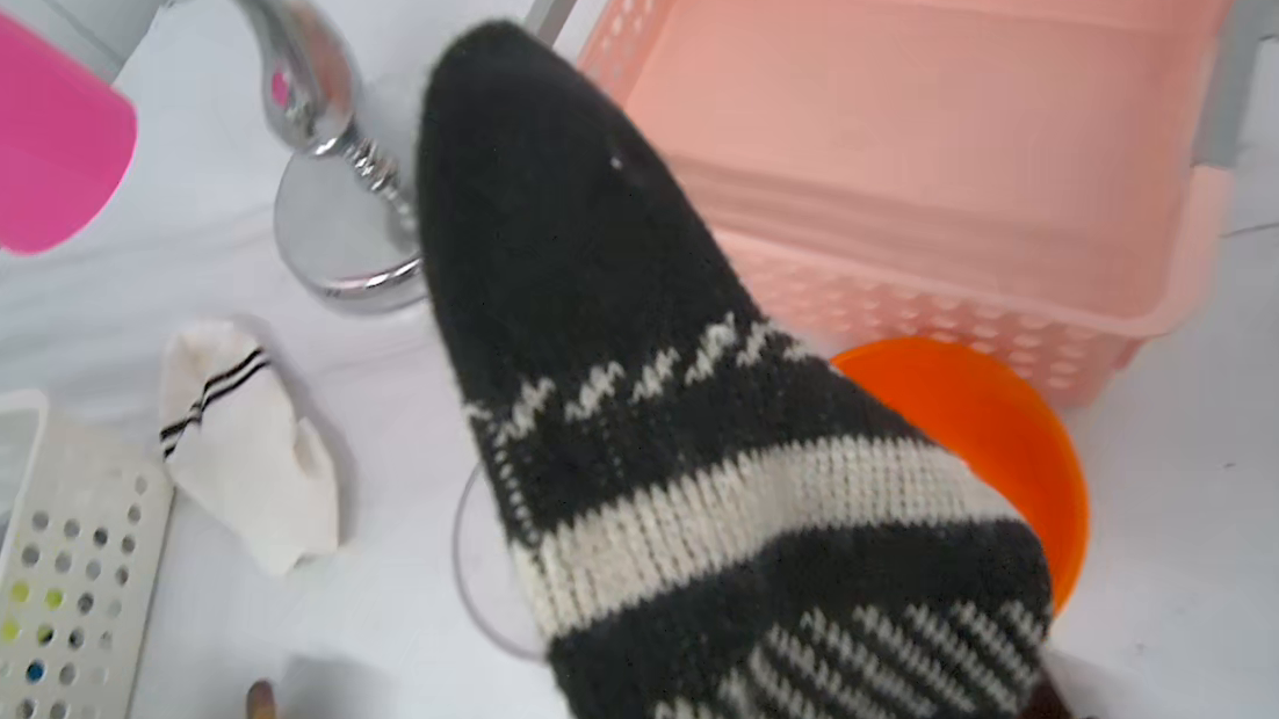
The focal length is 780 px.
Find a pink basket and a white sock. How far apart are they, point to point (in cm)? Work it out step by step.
Pink basket: at (920, 44), depth ≈ 41.0 cm
White sock: at (247, 455), depth ≈ 41.0 cm
Gap across the image ≈ 40.7 cm
Depth gap = 41.0 - 41.0 = 0.0 cm
Distance = sqrt(gap across the image^2 + depth gap^2) = sqrt(40.7^2 + 0.0^2) = 40.7 cm
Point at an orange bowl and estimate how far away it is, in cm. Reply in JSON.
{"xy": [937, 382], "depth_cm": 29.2}
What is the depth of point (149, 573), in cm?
40.2
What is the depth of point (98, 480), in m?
0.382
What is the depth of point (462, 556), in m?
0.367
